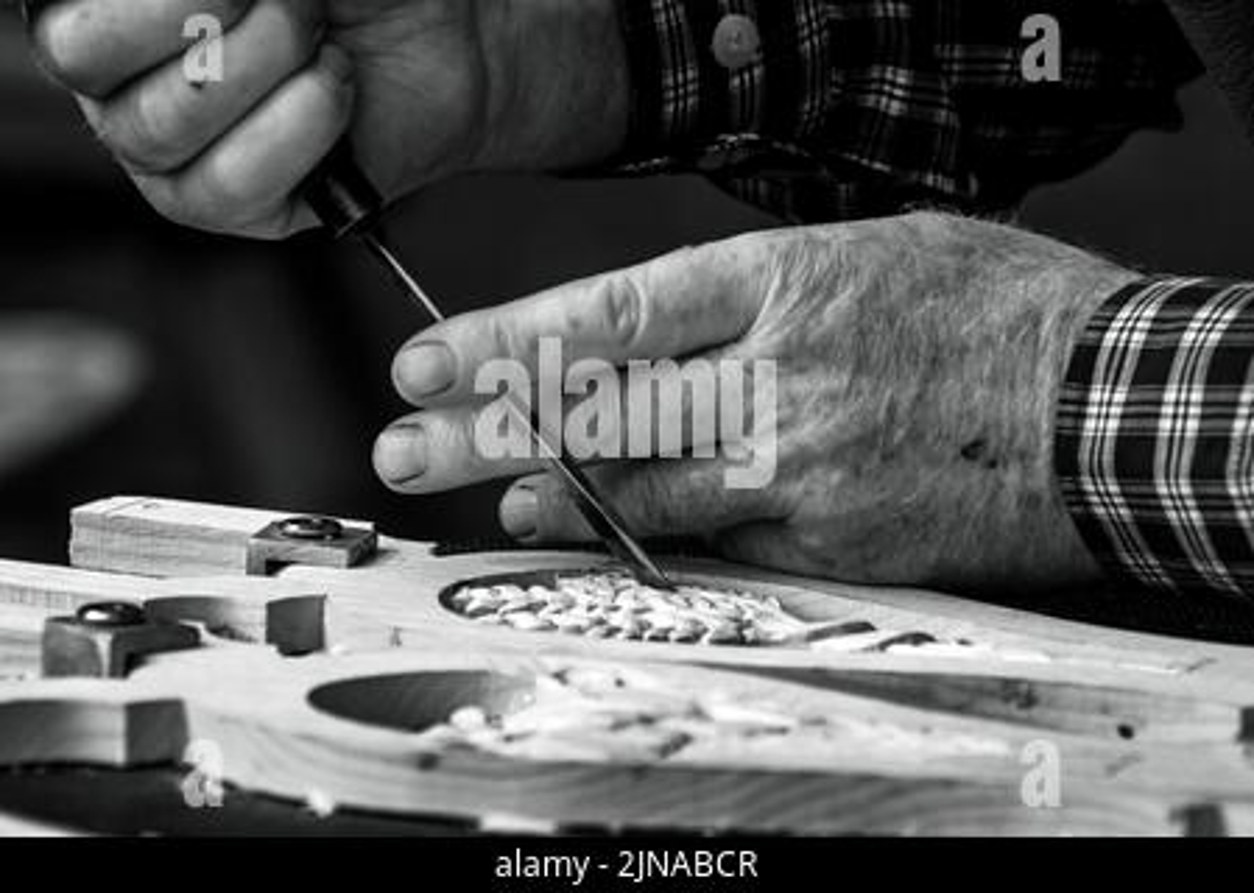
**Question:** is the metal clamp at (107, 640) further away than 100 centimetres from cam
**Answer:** No.

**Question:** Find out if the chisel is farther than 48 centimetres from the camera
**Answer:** Yes.

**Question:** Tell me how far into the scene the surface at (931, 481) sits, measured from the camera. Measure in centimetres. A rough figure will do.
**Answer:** 97 centimetres.

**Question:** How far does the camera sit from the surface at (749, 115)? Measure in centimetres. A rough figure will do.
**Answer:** 121 centimetres.

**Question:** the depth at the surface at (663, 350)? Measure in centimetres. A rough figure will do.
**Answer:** 95 centimetres.

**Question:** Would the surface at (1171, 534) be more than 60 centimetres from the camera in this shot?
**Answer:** Yes.

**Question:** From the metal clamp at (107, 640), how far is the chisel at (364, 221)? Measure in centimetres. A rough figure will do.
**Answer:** 23 centimetres.

